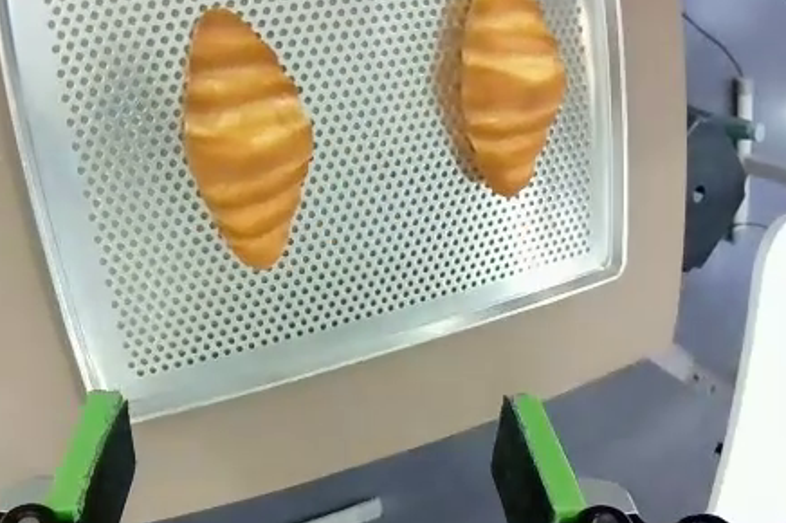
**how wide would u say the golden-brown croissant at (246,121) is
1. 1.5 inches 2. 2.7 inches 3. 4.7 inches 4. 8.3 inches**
2

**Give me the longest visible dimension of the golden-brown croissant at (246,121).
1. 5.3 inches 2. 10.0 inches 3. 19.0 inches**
1

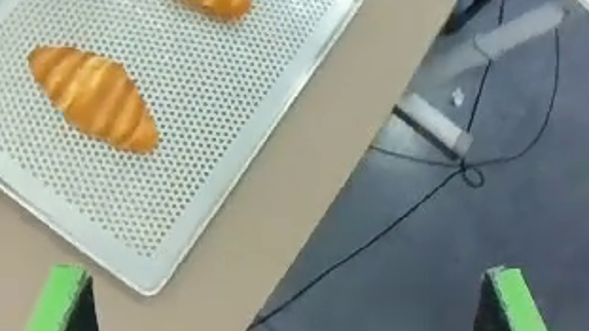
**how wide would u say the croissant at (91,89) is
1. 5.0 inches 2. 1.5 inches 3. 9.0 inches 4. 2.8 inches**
4

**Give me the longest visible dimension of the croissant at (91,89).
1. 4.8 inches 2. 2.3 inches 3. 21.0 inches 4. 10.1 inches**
1

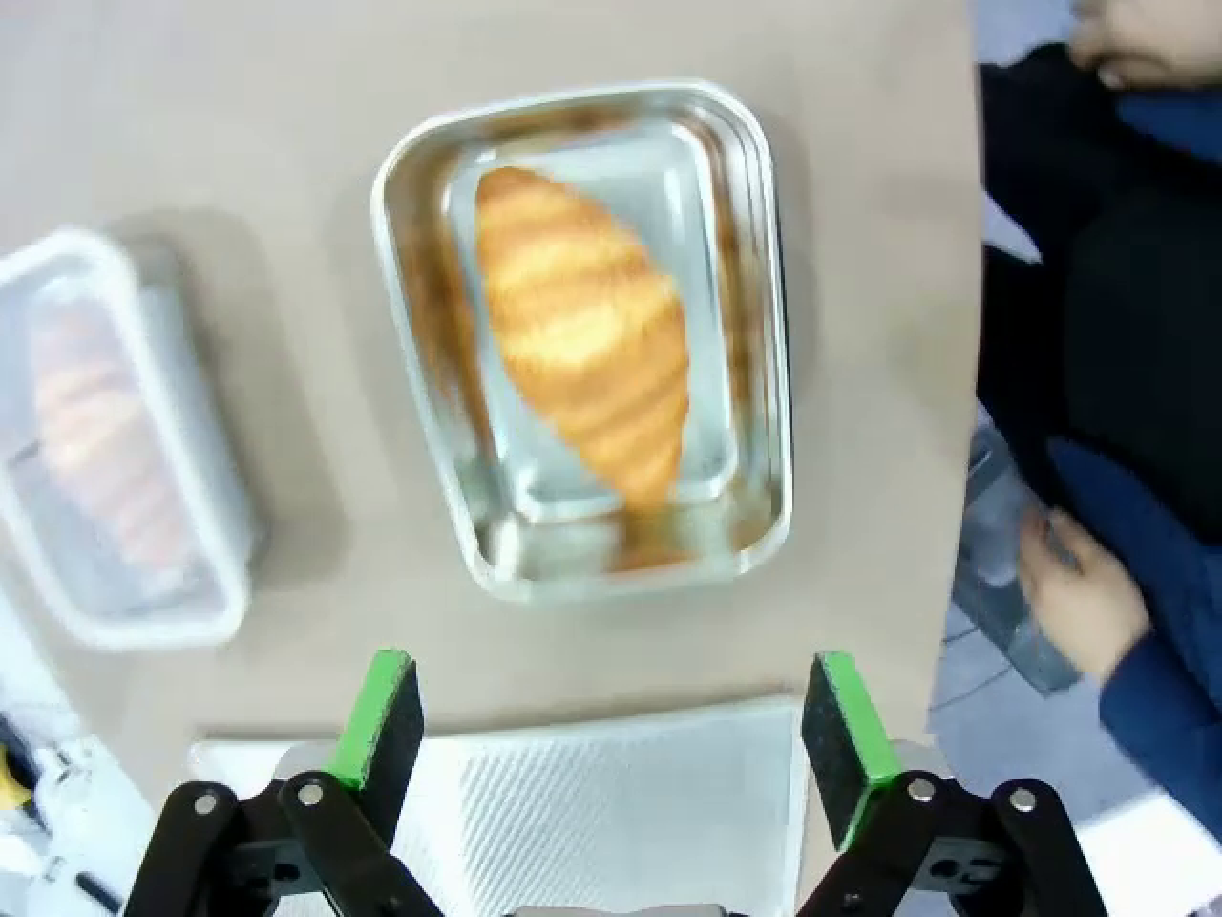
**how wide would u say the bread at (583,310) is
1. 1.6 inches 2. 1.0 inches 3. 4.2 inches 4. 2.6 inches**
4

